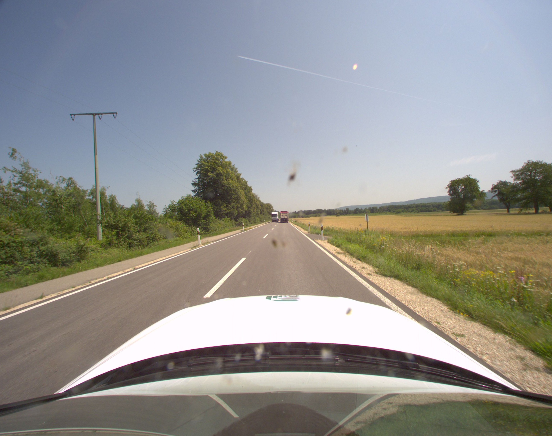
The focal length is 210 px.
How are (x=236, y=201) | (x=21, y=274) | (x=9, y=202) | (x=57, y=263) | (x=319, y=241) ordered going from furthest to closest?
(x=236, y=201)
(x=9, y=202)
(x=319, y=241)
(x=57, y=263)
(x=21, y=274)

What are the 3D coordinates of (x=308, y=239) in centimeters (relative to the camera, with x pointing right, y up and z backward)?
(202, -155, -1452)

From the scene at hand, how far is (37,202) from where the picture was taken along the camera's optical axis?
80.5 feet

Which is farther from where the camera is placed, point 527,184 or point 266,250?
point 527,184

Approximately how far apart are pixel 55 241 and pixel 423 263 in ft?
45.8

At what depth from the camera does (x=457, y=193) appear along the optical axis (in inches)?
3093

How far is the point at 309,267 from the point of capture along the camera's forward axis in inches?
248

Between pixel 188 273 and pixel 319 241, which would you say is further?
pixel 319 241

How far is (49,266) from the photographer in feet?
25.6

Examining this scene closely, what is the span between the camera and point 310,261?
7.04 m

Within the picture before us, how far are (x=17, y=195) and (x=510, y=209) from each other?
4741 inches

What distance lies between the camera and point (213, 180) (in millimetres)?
41741

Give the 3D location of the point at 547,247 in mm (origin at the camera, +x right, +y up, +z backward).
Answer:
(11564, -1307, -8920)

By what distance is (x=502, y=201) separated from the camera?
73868 mm

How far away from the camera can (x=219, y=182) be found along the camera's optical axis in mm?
41803

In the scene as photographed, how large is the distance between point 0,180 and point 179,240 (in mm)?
27764

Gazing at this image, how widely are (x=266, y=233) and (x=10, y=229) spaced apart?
1529 cm

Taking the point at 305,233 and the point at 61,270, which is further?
the point at 305,233

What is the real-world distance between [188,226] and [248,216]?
44728mm

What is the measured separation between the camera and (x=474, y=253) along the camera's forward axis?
28.0 ft

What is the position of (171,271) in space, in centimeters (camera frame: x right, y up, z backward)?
(-343, -171, -653)

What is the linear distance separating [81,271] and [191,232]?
582 inches

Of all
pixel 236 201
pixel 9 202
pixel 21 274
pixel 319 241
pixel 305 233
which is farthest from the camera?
pixel 236 201
